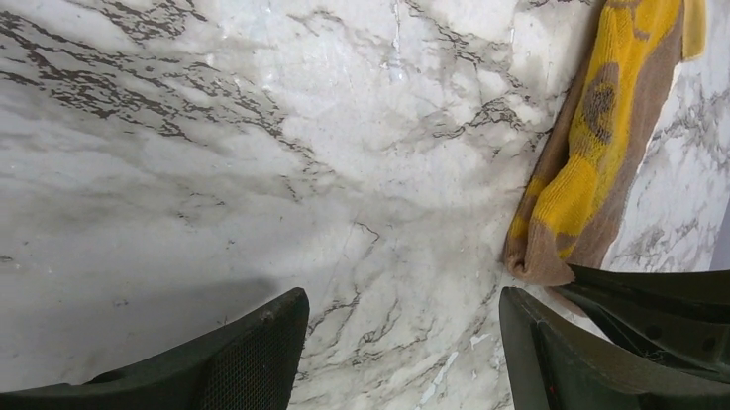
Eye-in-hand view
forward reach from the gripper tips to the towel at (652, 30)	7.6 in.
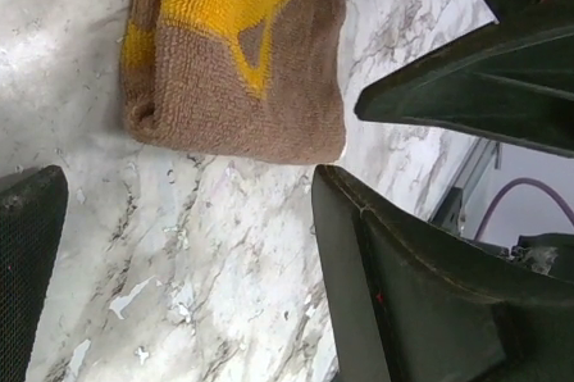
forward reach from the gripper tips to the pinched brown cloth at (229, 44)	1.6 in.
